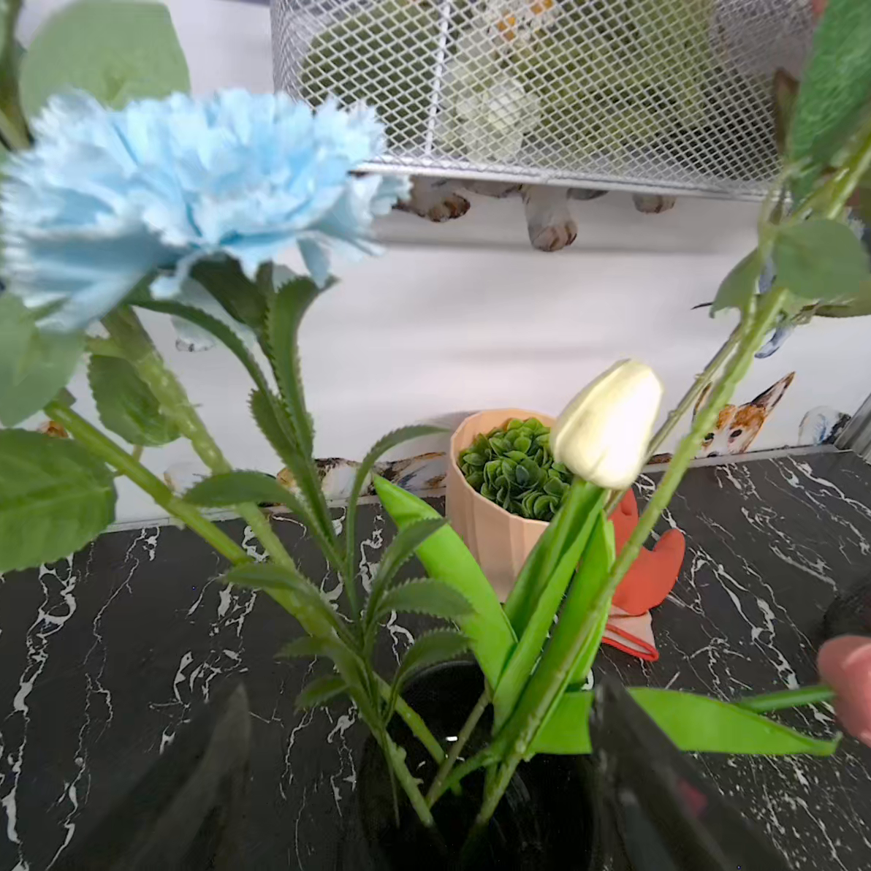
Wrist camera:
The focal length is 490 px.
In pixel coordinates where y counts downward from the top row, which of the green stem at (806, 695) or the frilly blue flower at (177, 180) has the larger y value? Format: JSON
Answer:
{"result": "the green stem"}
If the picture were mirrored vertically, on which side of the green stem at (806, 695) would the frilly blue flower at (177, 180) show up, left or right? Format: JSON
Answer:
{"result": "left"}
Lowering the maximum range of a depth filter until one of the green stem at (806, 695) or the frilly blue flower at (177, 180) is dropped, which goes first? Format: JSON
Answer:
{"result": "the green stem"}
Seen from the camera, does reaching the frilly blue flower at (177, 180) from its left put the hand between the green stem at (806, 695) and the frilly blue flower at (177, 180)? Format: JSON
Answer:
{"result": "no"}
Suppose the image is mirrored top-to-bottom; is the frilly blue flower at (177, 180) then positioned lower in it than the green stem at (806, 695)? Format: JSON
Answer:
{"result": "yes"}
